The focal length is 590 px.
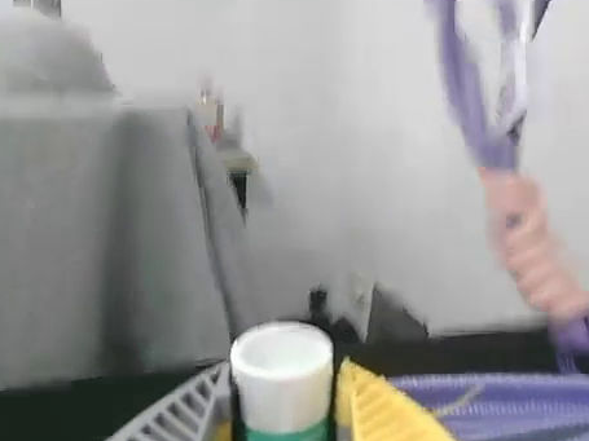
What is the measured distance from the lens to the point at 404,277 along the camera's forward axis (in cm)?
160.4

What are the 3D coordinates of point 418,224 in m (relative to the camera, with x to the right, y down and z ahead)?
(0.319, 0.010, 1.515)

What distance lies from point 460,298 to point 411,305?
0.810 feet

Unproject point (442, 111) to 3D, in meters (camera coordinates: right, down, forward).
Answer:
(0.341, -0.252, 1.370)

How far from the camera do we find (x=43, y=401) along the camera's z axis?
44.4 centimetres

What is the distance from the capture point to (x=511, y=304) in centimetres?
116.9

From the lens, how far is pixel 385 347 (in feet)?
1.698

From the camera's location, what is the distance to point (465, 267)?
132.3 centimetres

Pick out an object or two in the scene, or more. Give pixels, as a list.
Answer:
- glue stick (280,405)

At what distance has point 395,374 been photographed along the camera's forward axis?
487 mm

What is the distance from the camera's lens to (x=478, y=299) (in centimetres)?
127.8

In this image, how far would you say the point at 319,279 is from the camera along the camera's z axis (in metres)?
2.057
